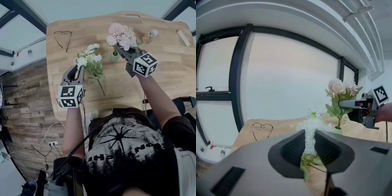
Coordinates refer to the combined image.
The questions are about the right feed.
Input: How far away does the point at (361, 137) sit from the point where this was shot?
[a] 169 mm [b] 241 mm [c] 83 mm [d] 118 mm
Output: b
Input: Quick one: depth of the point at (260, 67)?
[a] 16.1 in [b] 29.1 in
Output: b
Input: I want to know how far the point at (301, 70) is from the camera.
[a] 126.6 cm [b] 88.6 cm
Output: b
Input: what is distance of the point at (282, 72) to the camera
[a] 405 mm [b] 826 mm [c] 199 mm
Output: b
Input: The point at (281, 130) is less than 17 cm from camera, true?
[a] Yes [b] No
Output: b
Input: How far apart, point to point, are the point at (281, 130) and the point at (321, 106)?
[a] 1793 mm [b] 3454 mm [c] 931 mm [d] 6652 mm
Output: c
